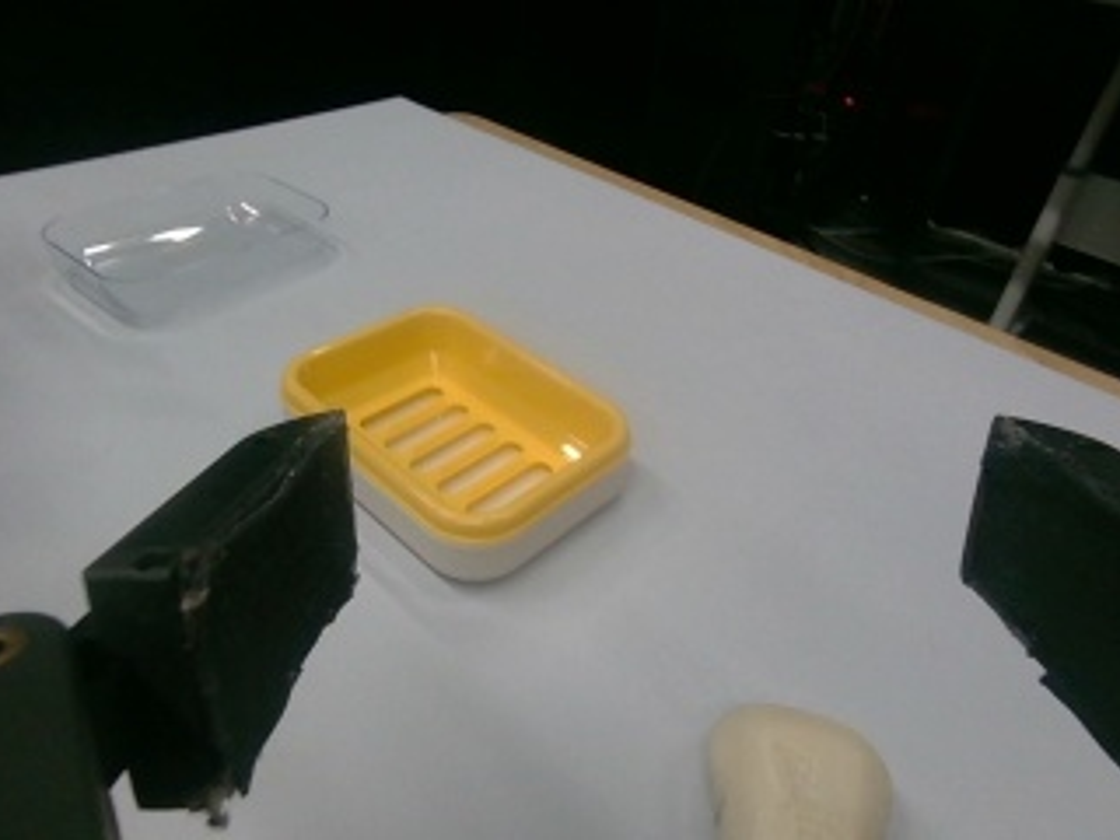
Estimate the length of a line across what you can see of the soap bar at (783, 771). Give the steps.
True size: about 4.8 cm
Endpoints: (712, 771), (887, 771)
Apparent size = 887 - 712 = 175 px
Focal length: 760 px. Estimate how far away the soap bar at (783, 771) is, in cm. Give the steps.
Distance = focal length * true size / apparent size = 760 * 4.8 / 175 = 20.8 cm
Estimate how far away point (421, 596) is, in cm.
27.3
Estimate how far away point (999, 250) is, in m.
1.830
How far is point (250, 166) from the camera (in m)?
0.558
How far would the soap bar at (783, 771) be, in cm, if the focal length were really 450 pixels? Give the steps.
Distance = focal length * true size / apparent size = 450 * 4.8 / 175 = 12.3 cm
